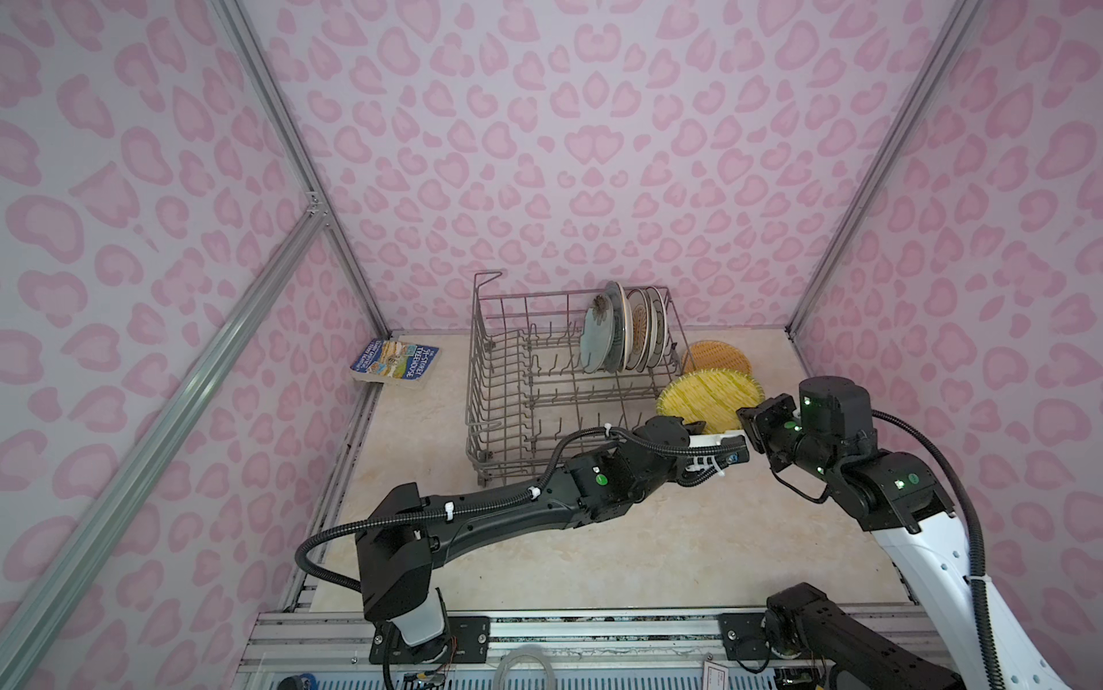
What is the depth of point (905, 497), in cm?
43.1
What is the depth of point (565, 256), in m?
1.083
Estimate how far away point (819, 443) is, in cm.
52.1
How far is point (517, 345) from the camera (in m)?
1.096
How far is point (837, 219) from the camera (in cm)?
100.8
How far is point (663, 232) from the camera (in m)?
1.037
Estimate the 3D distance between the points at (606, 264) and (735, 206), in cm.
32.5
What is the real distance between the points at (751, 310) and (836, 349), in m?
0.234
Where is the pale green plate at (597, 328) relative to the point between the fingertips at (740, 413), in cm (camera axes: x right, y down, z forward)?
-20.7, -17.4, 37.7
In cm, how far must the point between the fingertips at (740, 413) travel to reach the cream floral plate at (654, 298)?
37.1
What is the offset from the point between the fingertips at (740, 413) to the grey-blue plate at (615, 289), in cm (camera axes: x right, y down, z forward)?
-17.6, -24.9, 25.6
